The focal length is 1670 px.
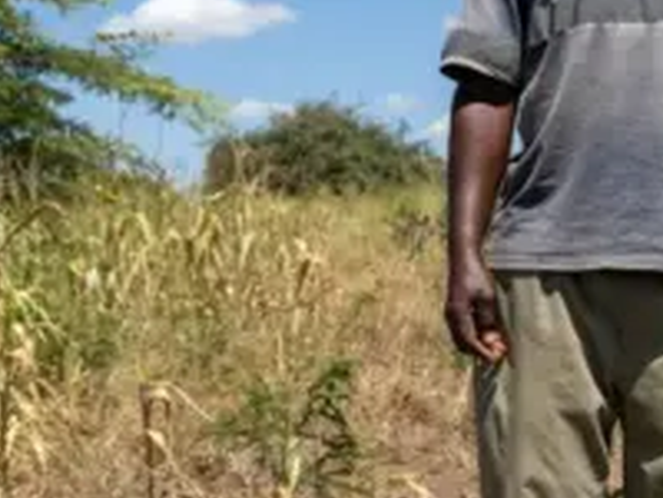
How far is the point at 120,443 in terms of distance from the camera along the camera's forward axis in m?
5.19

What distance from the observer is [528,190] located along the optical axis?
2835 millimetres

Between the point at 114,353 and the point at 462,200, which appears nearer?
the point at 462,200

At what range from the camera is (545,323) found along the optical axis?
2.78m

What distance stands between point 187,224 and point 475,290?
14.8 feet

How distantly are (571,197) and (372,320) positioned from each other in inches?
165

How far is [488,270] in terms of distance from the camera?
9.46 ft

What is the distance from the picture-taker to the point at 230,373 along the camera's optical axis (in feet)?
19.3

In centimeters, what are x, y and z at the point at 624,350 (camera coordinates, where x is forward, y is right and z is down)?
(281, 49, 17)

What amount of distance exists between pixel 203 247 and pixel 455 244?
11.5 feet

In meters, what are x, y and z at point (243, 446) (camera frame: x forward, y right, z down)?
(4.99, -0.26, 0.59)

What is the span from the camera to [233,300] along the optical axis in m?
6.36

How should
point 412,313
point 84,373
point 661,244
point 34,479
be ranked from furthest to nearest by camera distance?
point 412,313
point 84,373
point 34,479
point 661,244

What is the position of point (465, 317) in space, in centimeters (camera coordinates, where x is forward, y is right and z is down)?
(285, 23, 12)

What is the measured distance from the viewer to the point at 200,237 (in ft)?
21.0

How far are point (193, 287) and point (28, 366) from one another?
2.54 metres

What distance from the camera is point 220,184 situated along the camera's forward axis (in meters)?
8.39

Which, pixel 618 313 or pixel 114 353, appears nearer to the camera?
pixel 618 313

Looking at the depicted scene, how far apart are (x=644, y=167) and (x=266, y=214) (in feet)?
15.9

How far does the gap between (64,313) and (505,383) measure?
359 cm

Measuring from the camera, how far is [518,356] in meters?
2.81

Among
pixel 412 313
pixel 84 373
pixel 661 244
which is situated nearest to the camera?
pixel 661 244
